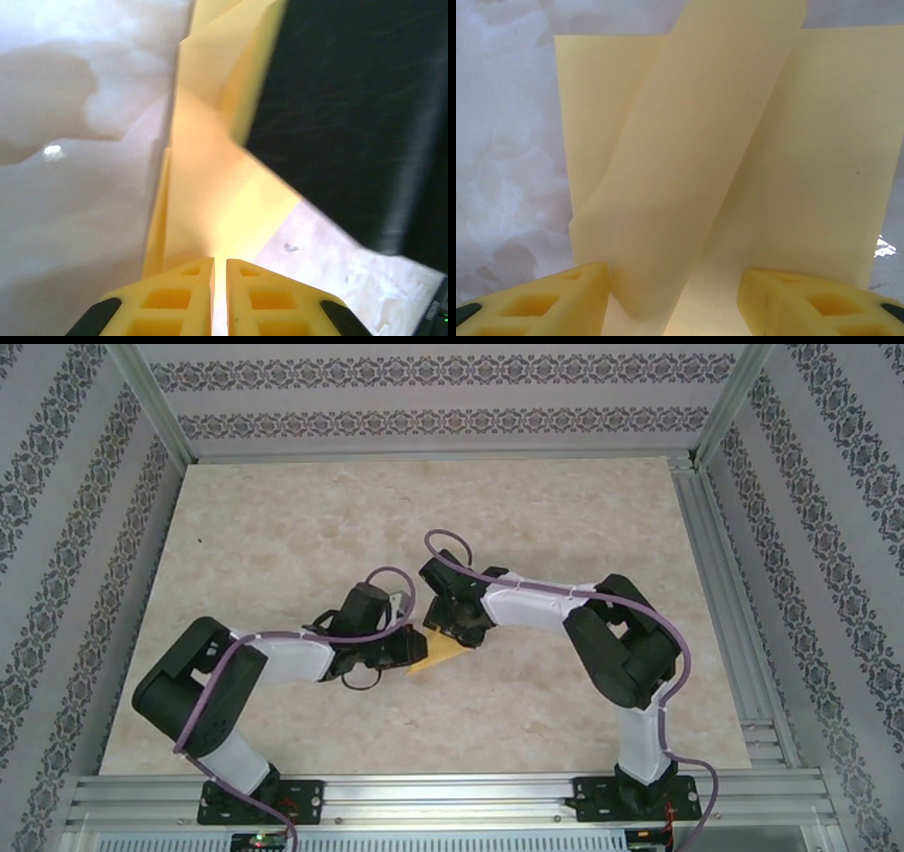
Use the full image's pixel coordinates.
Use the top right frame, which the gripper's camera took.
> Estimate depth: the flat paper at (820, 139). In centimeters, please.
~6.5 centimeters
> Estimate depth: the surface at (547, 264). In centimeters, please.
~10.3 centimeters
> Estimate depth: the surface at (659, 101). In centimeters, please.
~7.1 centimeters
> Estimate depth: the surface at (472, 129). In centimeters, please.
~9.5 centimeters
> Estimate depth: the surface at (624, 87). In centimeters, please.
~7.5 centimeters
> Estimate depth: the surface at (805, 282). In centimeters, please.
~7.4 centimeters
